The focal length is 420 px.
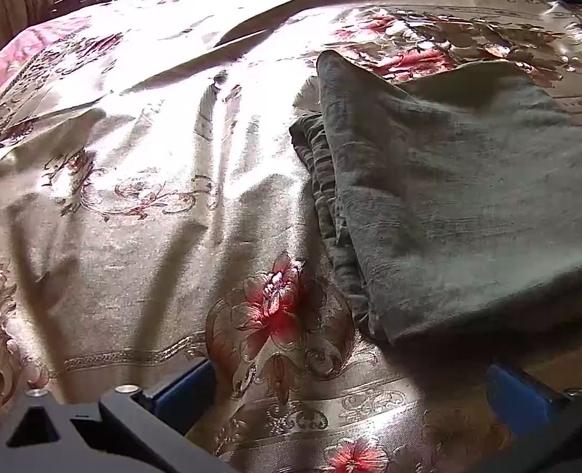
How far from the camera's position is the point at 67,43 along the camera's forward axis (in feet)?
2.427

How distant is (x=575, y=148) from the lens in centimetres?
22.1

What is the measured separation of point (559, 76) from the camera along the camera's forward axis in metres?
0.351

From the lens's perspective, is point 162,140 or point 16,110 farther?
point 16,110

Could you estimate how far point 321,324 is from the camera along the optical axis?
19.5 centimetres

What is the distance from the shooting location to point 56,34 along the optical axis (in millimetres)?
899

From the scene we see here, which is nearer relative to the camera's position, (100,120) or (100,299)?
(100,299)

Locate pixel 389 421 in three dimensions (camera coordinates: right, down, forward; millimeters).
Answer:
(40, 77, 157)

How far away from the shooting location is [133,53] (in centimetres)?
54.8

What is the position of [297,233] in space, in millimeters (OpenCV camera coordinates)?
(4, -2, 234)

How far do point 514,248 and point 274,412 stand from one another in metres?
0.136

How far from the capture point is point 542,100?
0.849 feet

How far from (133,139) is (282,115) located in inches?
5.02

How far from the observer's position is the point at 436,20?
486 mm

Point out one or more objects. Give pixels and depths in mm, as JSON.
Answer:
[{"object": "shiny gold bedspread", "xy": [135, 191], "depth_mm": 280}]

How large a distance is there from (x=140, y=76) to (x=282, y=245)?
356 mm

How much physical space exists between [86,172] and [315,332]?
0.233m

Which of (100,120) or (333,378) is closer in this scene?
(333,378)
